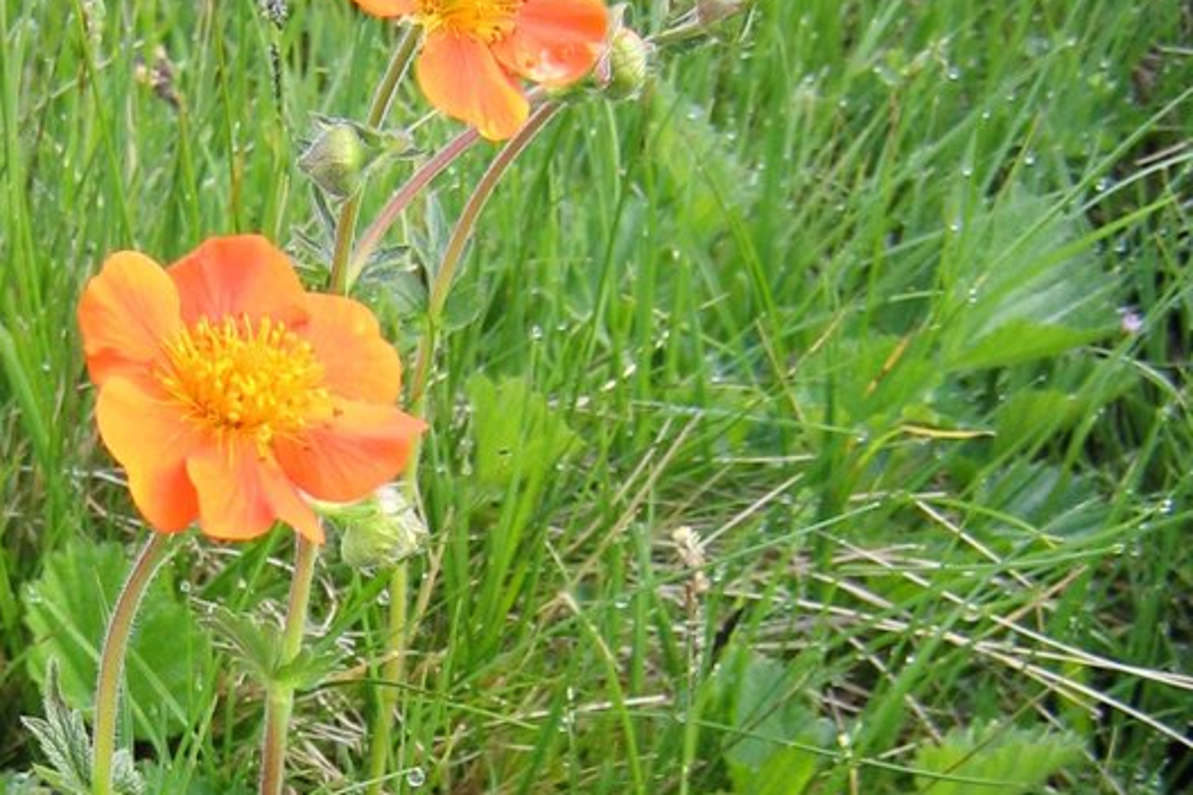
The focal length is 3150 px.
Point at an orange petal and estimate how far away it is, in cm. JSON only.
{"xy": [150, 450], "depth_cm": 30.2}
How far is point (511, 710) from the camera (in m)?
0.449
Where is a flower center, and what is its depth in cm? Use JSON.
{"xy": [247, 378], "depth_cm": 30.6}
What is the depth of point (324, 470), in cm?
31.3
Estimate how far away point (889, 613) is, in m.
0.489
